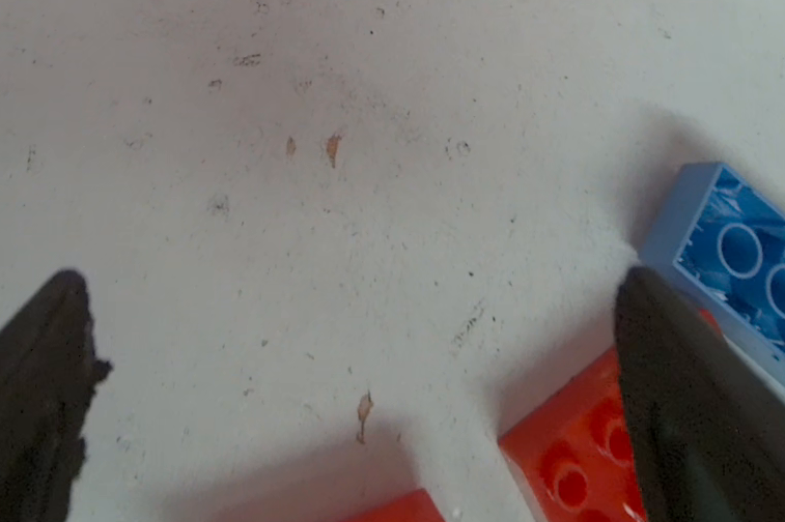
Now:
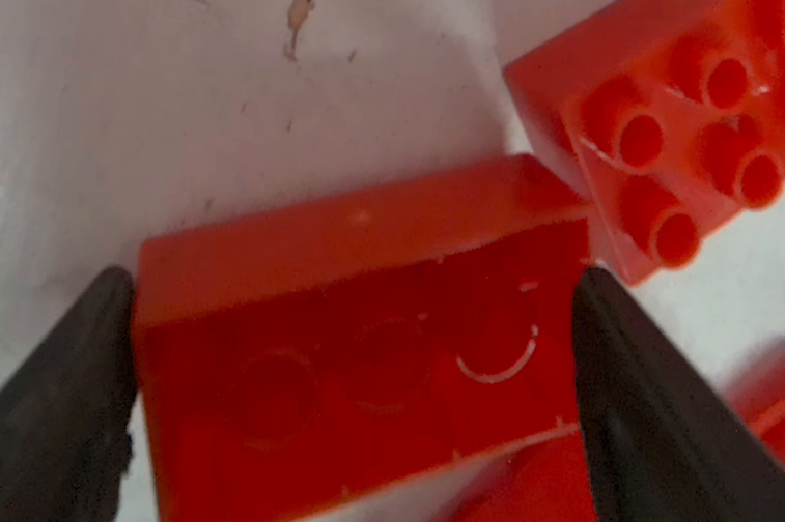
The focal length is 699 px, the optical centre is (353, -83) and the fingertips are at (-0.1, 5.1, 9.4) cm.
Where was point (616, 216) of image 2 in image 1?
out of view
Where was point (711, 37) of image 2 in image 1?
[612, 409]
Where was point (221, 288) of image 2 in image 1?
out of view
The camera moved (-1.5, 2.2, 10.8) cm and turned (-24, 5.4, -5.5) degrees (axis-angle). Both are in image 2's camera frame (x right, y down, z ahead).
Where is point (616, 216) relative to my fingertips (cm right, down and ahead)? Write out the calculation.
In image 1: out of view, so can't triangulate
Depth by eye ~ 10.6 cm
Right of the camera ~ 4.0 cm
Down from the camera ~ 4.3 cm
Offset = (right, down, depth) - fingertips = (4.0, 4.3, 10.6) - (-0.1, 5.1, 9.4) = (4.1, -0.8, 1.2) cm
Between the fingers? maybe
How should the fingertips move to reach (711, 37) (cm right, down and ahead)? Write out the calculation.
In image 1: (612, 409)
Lens distortion: small
Without the rotation = (612, 409) rotated by (24, -5.4, 5.5) degrees = (476, 63)
Parallax in x = 476 - 711 = -235 px
Pixels from centre = 476 - 353 = 123 px
Depth = (focal length * move right - pixels from centre * move ahead) / parallax = (699 * (-1.5) - 123 * 10.8) / (-235) = (-1048.5 - 1328.4) / (-235) = -2376.9 / (-235) = 10.1 cm
Right of the camera = (x - centre x) * depth / focal length = (711 - 353) * 10.1 / 699 = 5.2 cm
Down from the camera = (y - centre y) * depth / focal length = (37 - (-83)) * 10.1 / 699 = 1.7 cm
Offset = (right, down, depth) - fingertips = (5.2, 1.7, 10.1) - (-0.1, 5.1, 9.4) = (5.3, -3.4, 0.7) cm
Between the fingers? no
